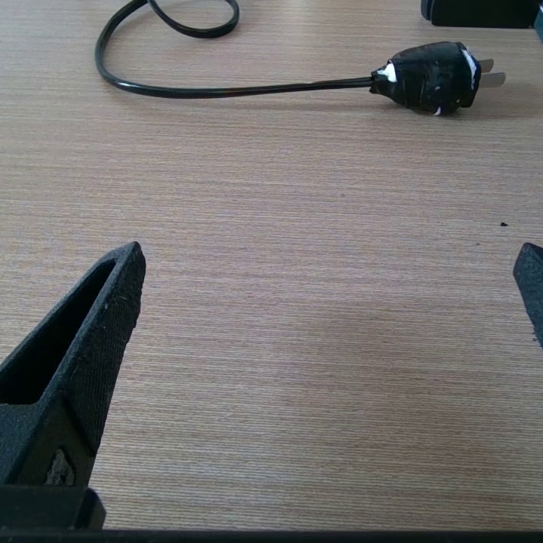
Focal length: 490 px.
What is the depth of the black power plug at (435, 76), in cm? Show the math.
Actual span ≈ 3.1 cm
Endpoints: (428, 44), (444, 113)
Apparent span = √((444 − 428)² + (113 − 44)²) = 71 px
Depth = focal length × actual span / apparent span = 490 × 3.1 / 71 = 21.4 cm
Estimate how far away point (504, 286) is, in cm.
15.9
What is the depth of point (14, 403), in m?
0.074
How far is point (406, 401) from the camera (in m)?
0.132
